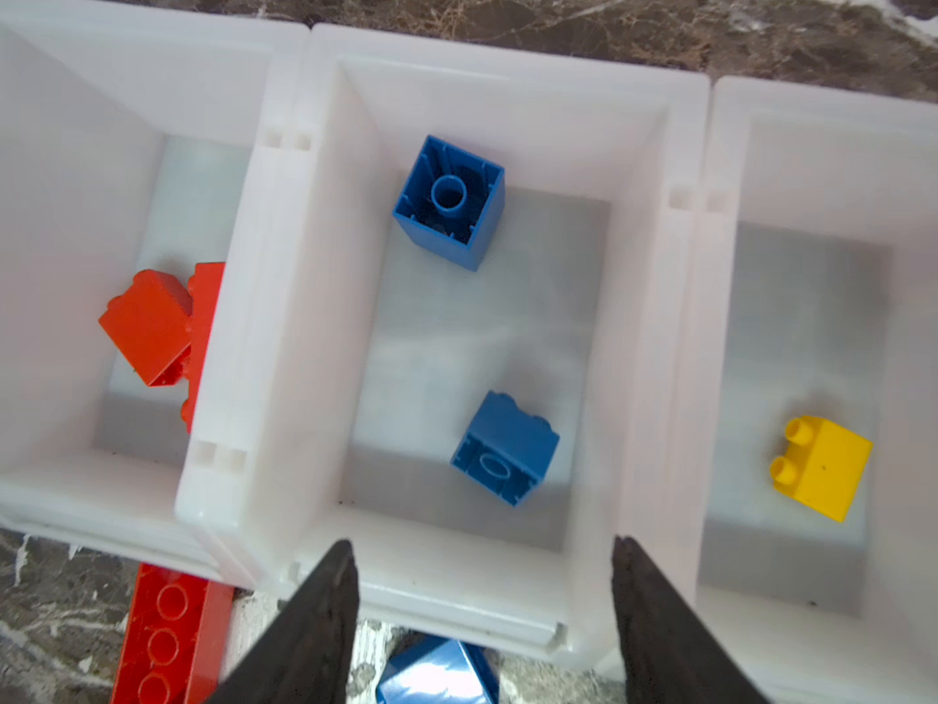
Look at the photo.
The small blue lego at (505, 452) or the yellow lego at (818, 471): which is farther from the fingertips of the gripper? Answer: yellow lego
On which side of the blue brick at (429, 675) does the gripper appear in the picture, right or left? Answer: right
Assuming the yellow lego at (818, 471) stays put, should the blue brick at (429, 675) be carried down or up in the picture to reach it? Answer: up
